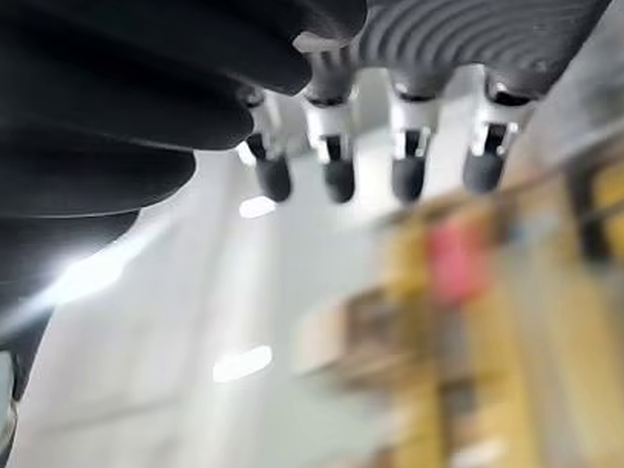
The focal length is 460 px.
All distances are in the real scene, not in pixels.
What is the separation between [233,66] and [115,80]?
0.051 ft

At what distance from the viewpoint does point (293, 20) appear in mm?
67

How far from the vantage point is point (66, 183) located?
0.066 metres

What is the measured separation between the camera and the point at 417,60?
11.4 centimetres

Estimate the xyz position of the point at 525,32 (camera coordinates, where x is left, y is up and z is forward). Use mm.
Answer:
(-52, 49, 110)

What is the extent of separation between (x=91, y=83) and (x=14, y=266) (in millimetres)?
44

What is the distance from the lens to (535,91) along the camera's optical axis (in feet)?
0.448

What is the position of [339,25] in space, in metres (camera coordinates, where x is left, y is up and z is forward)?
(-0.004, 0.032, 0.072)

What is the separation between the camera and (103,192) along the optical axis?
74 millimetres

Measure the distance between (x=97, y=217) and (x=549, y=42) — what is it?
0.111 metres

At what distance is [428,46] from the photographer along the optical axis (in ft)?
0.356

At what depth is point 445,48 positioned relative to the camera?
111 mm

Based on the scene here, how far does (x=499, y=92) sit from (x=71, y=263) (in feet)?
0.402

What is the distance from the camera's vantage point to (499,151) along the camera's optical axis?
0.503ft

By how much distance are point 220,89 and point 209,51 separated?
0.011 m

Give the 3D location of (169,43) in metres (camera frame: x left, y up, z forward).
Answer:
(0.017, 0.023, 0.058)

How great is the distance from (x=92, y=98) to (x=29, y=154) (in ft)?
0.040

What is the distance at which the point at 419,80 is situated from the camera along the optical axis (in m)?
0.127
